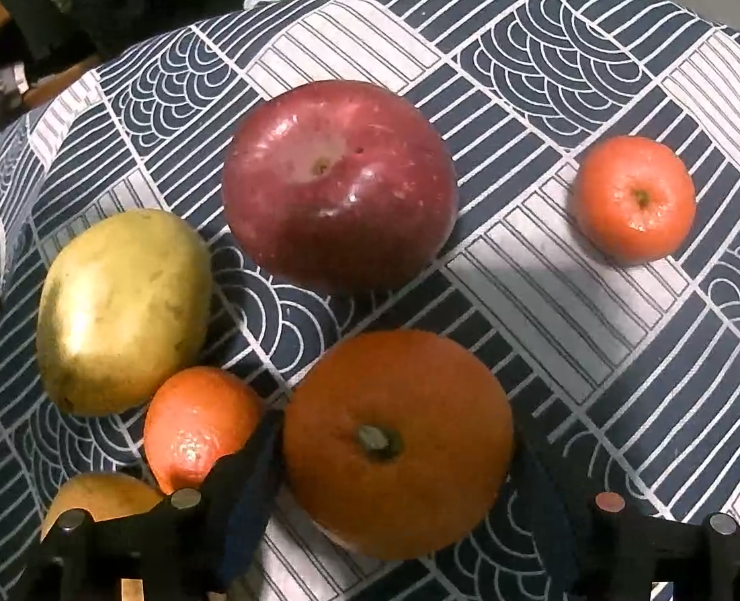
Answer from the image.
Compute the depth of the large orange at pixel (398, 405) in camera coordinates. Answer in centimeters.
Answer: Seen from the camera, the large orange at pixel (398, 405) lies at a depth of 9.2cm.
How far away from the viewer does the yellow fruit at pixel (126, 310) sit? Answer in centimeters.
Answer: The estimated depth of the yellow fruit at pixel (126, 310) from the camera is 11.0cm.
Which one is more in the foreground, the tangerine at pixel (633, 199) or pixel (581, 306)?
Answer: In this photo, of the tangerine at pixel (633, 199) and pixel (581, 306), the one closer to the camera is the tangerine at pixel (633, 199).
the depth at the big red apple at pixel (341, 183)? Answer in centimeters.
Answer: From the lens, the big red apple at pixel (341, 183) is about 10.4cm away.
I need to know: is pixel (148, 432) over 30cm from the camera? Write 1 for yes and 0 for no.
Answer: 0
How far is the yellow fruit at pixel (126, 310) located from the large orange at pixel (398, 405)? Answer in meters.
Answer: The segment joining the yellow fruit at pixel (126, 310) and the large orange at pixel (398, 405) has a length of 0.085m.
